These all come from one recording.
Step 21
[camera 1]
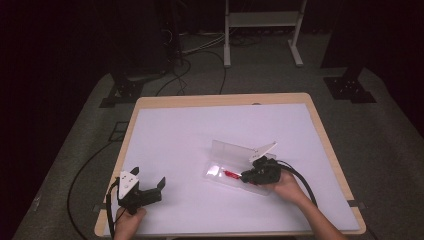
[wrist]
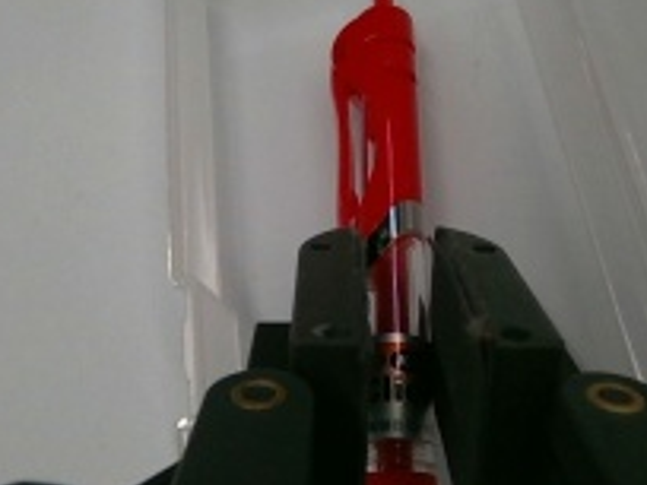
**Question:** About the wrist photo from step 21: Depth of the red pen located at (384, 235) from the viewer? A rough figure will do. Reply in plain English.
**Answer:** The range from the camera to the red pen located at (384, 235) is 10 cm.

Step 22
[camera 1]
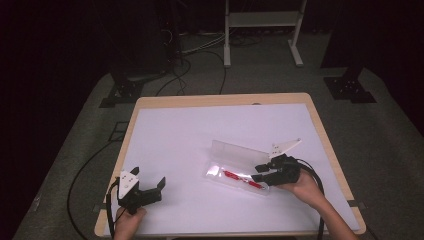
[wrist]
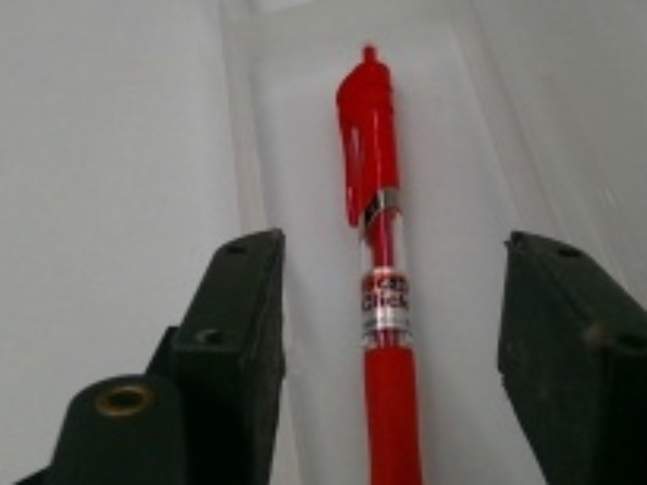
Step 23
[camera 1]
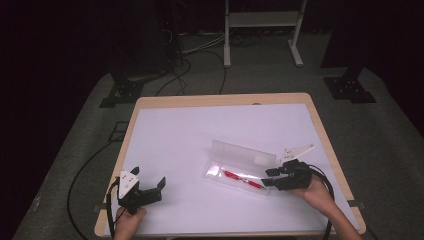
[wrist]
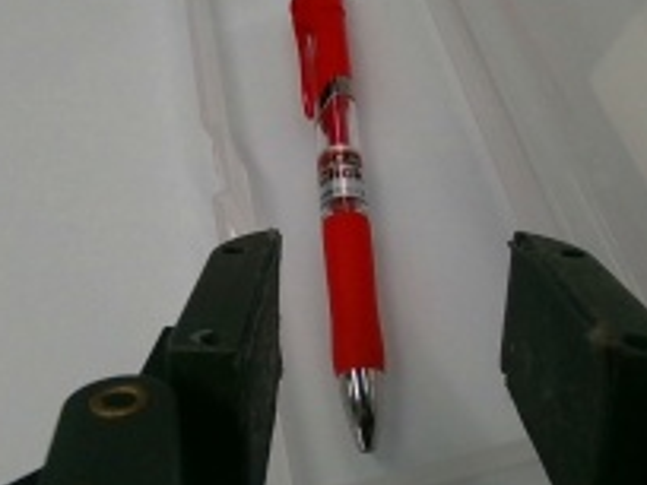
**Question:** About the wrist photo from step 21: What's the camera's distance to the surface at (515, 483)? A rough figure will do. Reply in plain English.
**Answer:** The surface at (515, 483) lies at roughly 7 cm from the camera.

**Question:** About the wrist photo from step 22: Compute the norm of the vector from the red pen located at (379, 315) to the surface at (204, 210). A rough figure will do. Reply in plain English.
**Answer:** A string stretched from the red pen located at (379, 315) to the surface at (204, 210) would measure 7 cm.

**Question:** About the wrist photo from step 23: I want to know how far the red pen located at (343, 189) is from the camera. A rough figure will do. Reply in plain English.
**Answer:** The z-distance from the camera to the red pen located at (343, 189) is 17 cm.

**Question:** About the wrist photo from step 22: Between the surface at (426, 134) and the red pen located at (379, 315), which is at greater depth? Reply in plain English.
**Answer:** Of the pair the surface at (426, 134) and the red pen located at (379, 315), the one farther out is the surface at (426, 134).

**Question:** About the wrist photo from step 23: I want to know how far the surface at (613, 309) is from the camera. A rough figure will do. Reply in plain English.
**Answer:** The distance from the camera to the surface at (613, 309) is 8 cm.

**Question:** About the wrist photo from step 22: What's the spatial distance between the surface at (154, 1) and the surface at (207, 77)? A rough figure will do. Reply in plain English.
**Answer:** The distance of the surface at (154, 1) from the surface at (207, 77) is about 5 cm.

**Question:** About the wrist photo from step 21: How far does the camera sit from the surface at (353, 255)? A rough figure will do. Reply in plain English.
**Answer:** The distance between the lens and the surface at (353, 255) is 9 cm.

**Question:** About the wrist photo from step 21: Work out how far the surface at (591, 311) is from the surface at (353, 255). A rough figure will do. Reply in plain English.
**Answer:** The Euclidean distance from the surface at (591, 311) to the surface at (353, 255) measures 5 cm.

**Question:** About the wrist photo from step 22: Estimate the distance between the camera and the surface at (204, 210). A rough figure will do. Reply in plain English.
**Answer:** The estimated depth of the surface at (204, 210) from the camera is 20 cm.

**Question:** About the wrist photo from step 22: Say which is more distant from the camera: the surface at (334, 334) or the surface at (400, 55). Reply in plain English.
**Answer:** Of the surface at (334, 334) and the surface at (400, 55), the one sitting further away is the surface at (400, 55).

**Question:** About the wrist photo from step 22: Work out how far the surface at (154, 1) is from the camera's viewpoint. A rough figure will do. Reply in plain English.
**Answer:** The distance from the camera to the surface at (154, 1) is 25 cm.

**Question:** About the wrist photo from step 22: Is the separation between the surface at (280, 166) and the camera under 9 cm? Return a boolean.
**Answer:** false

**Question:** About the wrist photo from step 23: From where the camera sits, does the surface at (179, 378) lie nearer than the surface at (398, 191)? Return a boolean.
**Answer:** true

